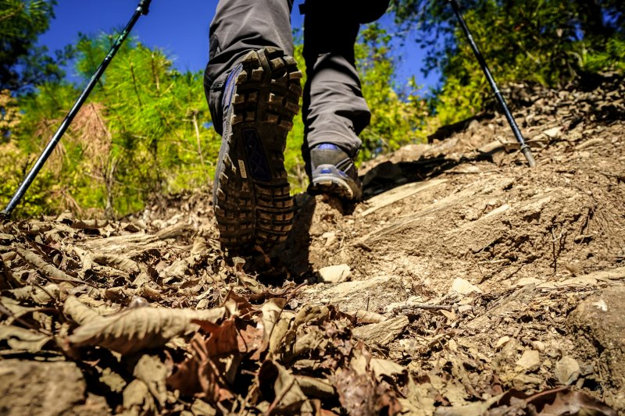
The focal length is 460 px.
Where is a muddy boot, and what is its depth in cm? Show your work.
Pixel: (255, 150)
Opposite edges: (246, 247), (268, 47)
Apparent span = √((268 − 246)² + (247 − 47)²) = 201 px
Real span ≈ 28.0 cm
Distance from the camera = focal length × real span / apparent span = 460 × 28.0 / 201 = 64.1 cm
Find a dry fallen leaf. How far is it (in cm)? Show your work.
Pixel: (141, 328)
Opposite edges: (69, 339), (223, 314)
Apparent span = √((223 − 69)² + (339 − 314)²) = 156 px
Real span ≈ 12.2 cm
Distance from the camera = focal length × real span / apparent span = 460 × 12.2 / 156 = 36.0 cm
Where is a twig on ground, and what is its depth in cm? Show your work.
Pixel: (421, 307)
Opposite edges: (393, 309), (451, 307)
Apparent span = √((451 − 393)² + (309 − 307)²) = 58 px
Real span ≈ 6.9 cm
Distance from the camera = focal length × real span / apparent span = 460 × 6.9 / 58 = 54.7 cm
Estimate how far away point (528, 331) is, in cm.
47.7
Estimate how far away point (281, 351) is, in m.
0.41
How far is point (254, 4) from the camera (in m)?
0.65
